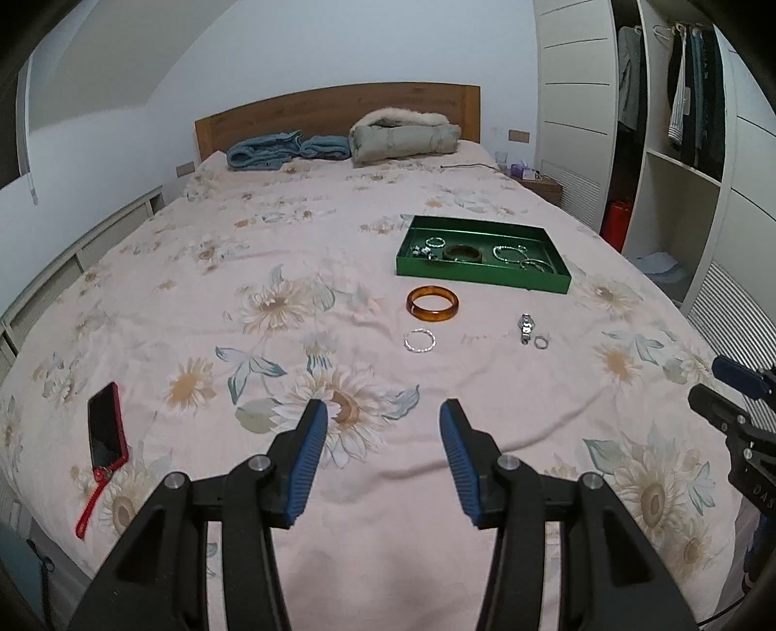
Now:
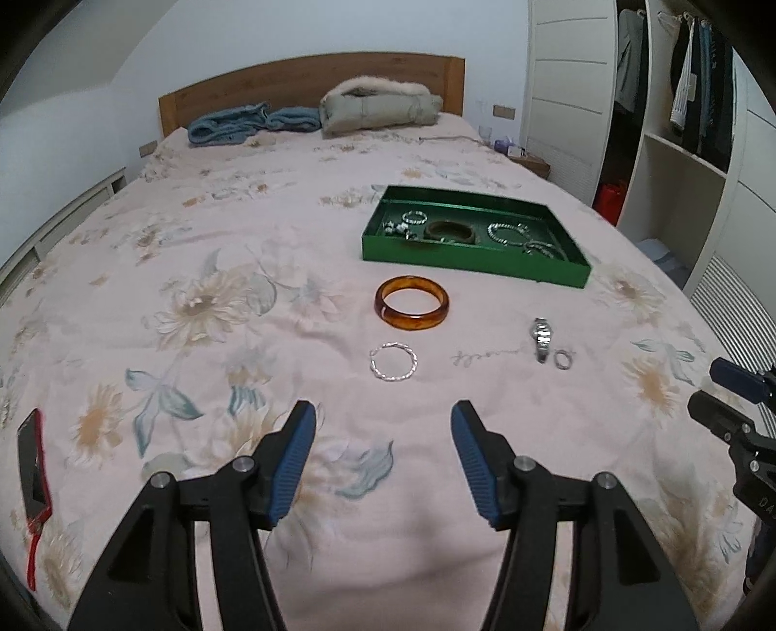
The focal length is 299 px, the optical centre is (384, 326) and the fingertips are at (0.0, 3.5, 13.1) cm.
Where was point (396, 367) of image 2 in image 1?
[422, 344]
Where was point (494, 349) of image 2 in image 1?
[490, 334]
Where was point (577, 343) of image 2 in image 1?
[555, 332]
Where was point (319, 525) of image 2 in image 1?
[370, 435]
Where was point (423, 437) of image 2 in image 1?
[439, 384]
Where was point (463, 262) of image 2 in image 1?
[471, 276]
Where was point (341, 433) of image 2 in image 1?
[385, 381]
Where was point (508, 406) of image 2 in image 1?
[497, 371]
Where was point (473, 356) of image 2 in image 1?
[473, 337]
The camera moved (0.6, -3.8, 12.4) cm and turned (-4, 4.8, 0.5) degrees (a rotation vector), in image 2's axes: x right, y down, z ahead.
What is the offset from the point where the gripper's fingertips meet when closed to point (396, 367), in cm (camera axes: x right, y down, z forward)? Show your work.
In image 1: (422, 344)
Lens distortion: small
Without the rotation = (422, 344) rotated by (4, -4.8, -0.5) degrees = (397, 323)
Shift in y = 323 - 367 = -44 px
Pixels from centre = 323 - 326 = -3 px
Depth = (focal length * move down - pixels from centre * move ahead) / shift = (299 * (-3.8) - (-3) * 12.4) / (-44) = (-1136.2 - (-37.2)) / (-44) = -1099 / (-44) = 25.0 cm
Right of the camera = (x - centre x) * depth / focal length = (396 - 384) * 25.0 / 299 = 1.0 cm
Down from the camera = (y - centre y) * depth / focal length = (367 - 326) * 25.0 / 299 = 3.4 cm
From the fingertips = (right, down, depth) - fingertips = (1.0, 3.4, 25.0) - (0.0, 3.5, 13.1) = (1.0, -0.1, 11.9) cm
If I closed now, would that point be between the fingertips? no
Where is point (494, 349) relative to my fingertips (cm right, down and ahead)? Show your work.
In image 1: (490, 334)
Lens distortion: small
Without the rotation = (490, 334) rotated by (4, -4.8, -0.5) degrees = (463, 312)
Shift in y = 312 - 349 = -37 px
Pixels from centre = 312 - 326 = -14 px
Depth = (focal length * move down - pixels from centre * move ahead) / shift = (299 * (-3.8) - (-14) * 12.4) / (-37) = (-1136.2 - (-173.6)) / (-37) = -962.6 / (-37) = 26.0 cm
Right of the camera ~ 10.2 cm
Down from the camera ~ 2.1 cm
From the fingertips = (right, down, depth) - fingertips = (10.2, 2.1, 26.0) - (0.0, 3.5, 13.1) = (10.2, -1.4, 12.9) cm
If I closed now, would that point be between the fingertips? no
